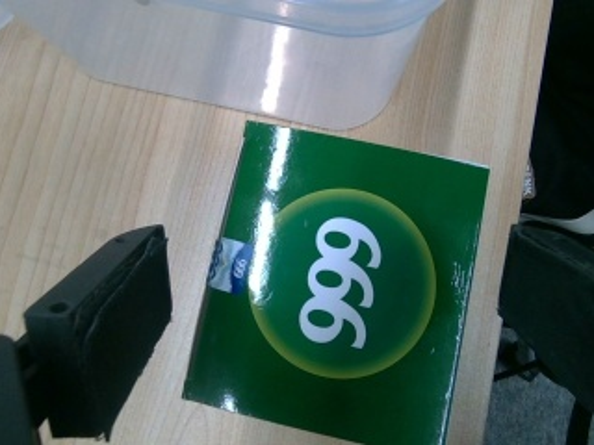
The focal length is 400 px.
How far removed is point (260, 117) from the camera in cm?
20.5

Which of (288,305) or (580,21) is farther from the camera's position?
(580,21)

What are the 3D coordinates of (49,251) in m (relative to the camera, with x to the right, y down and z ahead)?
(-0.124, 0.014, 0.200)

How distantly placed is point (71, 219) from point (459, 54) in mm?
216

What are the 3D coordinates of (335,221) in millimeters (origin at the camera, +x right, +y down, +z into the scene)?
(11, 0, 119)

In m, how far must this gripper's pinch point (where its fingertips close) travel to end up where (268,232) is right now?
0.019

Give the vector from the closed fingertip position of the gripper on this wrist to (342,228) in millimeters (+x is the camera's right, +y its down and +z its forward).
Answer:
(5, -6, 5)

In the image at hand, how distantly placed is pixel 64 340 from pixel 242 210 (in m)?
0.067

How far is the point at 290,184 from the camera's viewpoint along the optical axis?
0.121 m

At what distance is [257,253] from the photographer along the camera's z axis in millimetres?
119

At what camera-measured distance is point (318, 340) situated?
0.115 metres

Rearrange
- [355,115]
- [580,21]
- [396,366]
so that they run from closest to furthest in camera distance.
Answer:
[396,366]
[355,115]
[580,21]

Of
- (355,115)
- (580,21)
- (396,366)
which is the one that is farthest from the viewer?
(580,21)

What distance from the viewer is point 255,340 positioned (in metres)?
0.116

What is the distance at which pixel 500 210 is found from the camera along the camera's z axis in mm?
195

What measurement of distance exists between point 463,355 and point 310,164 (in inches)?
4.94

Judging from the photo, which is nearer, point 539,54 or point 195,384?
point 195,384

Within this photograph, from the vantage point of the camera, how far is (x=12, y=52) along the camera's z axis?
21.6 cm

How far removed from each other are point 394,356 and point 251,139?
0.249 ft

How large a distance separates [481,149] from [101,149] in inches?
7.58

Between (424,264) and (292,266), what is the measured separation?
38 mm

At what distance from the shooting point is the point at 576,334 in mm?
74

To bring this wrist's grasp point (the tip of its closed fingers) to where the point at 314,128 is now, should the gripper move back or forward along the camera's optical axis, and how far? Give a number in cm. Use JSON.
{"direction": "forward", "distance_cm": 9.2}

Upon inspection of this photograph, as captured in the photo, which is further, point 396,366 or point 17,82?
point 17,82

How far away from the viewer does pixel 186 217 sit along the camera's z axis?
199 mm

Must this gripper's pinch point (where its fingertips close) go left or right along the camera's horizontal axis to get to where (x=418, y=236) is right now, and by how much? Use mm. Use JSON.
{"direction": "right", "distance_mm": 27}

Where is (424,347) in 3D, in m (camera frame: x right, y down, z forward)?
(0.036, 0.035, 0.113)
